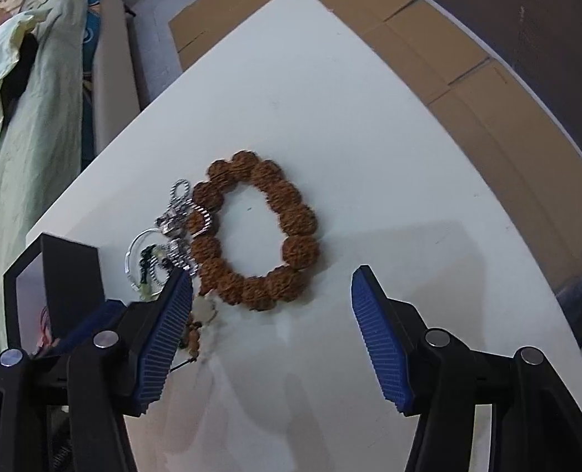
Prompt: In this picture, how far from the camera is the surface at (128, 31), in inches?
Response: about 46.3in

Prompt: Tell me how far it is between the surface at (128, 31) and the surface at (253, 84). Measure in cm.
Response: about 139.9cm

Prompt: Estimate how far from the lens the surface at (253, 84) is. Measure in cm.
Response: about 23.2cm

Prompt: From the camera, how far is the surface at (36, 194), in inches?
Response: about 16.5in

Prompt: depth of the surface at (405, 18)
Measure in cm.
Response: about 67.0cm

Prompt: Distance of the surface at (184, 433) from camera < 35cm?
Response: yes

